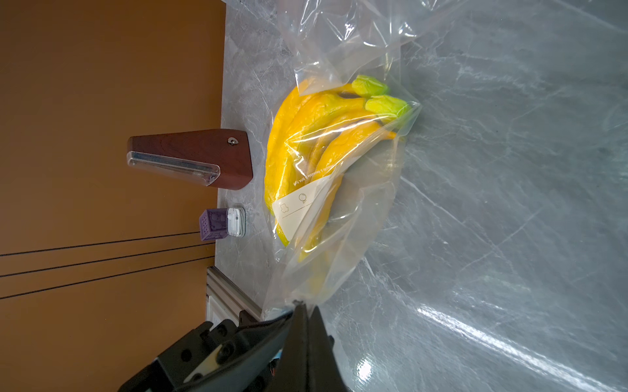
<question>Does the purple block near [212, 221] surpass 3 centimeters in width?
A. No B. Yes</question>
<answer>B.</answer>
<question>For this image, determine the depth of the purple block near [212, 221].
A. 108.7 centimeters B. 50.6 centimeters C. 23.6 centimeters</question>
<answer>B.</answer>
